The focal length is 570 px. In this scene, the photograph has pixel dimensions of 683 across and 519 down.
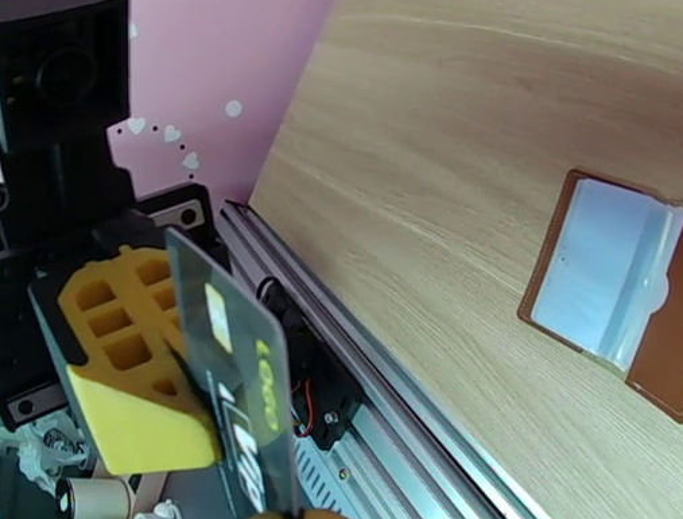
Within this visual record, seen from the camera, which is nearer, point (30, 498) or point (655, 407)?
point (655, 407)

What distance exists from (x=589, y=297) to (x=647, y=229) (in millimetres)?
53

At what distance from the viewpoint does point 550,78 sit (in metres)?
0.38

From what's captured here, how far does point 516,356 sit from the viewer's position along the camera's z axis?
360 mm

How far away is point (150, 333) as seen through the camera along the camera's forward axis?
5.35 inches

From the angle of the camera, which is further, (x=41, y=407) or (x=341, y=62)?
(x=341, y=62)

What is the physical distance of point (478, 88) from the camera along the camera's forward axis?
43.8cm

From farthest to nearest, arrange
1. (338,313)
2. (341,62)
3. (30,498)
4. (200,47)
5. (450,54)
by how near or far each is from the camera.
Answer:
(30,498) > (200,47) > (341,62) > (338,313) > (450,54)

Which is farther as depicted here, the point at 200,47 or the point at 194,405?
the point at 200,47

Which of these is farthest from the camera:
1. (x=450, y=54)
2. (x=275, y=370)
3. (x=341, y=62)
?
(x=341, y=62)

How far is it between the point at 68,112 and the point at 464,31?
40.0 cm

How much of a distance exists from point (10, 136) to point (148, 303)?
0.06 meters

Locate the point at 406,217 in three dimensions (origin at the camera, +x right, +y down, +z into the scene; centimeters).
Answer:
(5.5, -3.5, 47.8)

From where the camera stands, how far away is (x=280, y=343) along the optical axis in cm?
7.8

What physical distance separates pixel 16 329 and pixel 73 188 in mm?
53

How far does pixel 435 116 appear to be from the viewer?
474mm

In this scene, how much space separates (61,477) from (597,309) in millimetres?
919

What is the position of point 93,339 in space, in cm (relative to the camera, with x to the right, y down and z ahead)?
(-6.1, 2.0, 13.1)

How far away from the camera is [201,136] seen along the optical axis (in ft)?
2.40

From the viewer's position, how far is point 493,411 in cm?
36.4

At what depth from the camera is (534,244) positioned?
368mm

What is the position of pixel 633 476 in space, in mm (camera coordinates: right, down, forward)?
(168, 121, 269)

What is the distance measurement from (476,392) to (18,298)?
0.31 m
